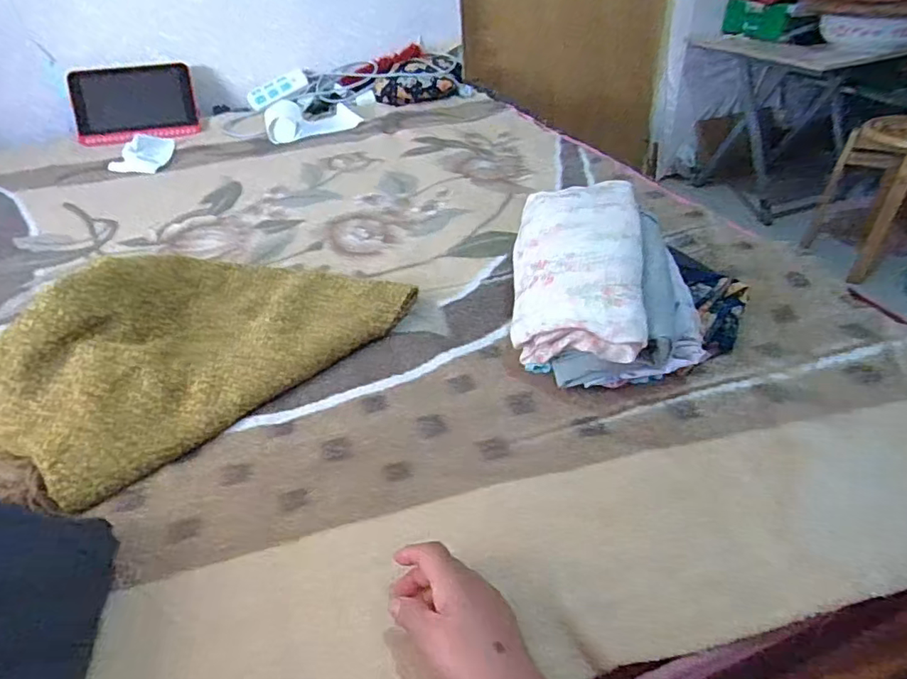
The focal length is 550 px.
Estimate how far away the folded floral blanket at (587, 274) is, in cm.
71.1
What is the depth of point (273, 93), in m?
1.625
